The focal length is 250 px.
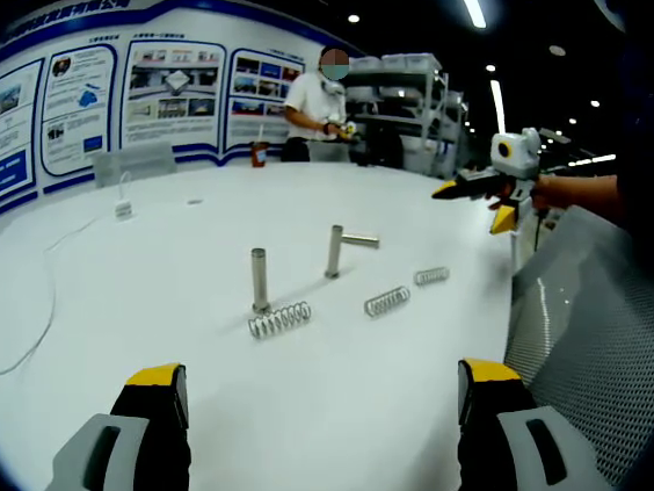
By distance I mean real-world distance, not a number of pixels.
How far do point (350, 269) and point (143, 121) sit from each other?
2163 millimetres

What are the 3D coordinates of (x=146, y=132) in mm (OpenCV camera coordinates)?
(-1481, -950, 1475)

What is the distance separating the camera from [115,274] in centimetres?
21.2

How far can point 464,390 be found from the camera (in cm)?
7.8

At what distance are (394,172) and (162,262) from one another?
144.4cm

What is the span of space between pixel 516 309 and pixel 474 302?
11.5 cm

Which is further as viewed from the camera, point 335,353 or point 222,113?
point 222,113

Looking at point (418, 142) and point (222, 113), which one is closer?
point (222, 113)

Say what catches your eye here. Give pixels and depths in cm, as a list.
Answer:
- person [320,96]: 145.9 cm

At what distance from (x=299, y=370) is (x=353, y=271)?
154 millimetres

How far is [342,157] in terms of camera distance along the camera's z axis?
5.549 feet

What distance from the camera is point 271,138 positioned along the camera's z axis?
2473 millimetres

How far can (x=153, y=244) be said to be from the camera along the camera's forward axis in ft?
0.955

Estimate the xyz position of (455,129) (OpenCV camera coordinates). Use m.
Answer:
(1.821, -1.642, 2.862)

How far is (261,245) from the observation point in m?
0.326

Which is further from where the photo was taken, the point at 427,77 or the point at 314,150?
the point at 427,77

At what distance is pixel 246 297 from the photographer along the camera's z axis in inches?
8.67

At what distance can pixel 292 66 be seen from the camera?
223.7cm
